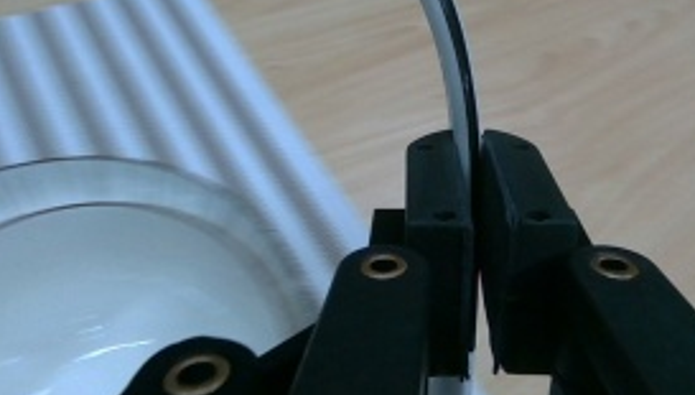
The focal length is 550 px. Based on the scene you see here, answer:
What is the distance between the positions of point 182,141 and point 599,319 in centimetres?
25.6

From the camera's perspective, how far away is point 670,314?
0.201 ft

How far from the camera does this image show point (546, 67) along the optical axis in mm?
344

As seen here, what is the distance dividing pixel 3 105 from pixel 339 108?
0.17 m

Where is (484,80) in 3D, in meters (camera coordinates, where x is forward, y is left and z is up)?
(0.332, -0.085, 0.073)

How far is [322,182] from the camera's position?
283 millimetres

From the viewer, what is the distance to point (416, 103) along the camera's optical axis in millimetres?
317

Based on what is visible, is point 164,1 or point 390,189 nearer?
point 390,189

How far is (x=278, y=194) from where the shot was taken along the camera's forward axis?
277 millimetres

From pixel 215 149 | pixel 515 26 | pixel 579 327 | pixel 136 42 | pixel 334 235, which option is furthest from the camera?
pixel 515 26

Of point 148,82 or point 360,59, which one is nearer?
point 148,82

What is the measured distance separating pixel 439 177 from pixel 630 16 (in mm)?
373

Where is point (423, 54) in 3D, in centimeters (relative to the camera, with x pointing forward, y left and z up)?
(33.9, -4.8, 8.9)

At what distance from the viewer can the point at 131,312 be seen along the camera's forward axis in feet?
0.73

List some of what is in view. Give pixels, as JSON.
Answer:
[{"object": "white spoon", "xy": [449, 47]}, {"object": "bowl", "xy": [67, 276]}]

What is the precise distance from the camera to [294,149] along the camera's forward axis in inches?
11.50

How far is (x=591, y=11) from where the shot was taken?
381mm

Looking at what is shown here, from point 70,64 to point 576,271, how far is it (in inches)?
12.11
